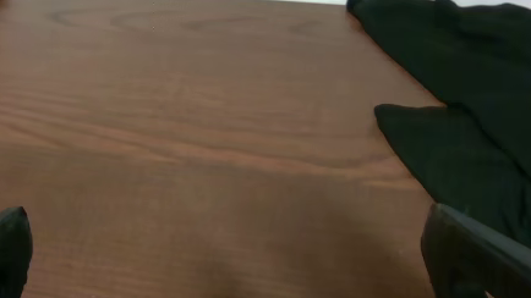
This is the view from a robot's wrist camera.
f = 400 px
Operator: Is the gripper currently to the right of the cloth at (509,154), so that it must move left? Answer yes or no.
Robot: no
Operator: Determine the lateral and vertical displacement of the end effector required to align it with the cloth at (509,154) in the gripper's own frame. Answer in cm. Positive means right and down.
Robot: 22.7, 10.4
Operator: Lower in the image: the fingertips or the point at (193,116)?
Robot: the fingertips
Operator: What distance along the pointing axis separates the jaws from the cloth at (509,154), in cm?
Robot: 19.5
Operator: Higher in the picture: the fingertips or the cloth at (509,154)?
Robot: the cloth at (509,154)
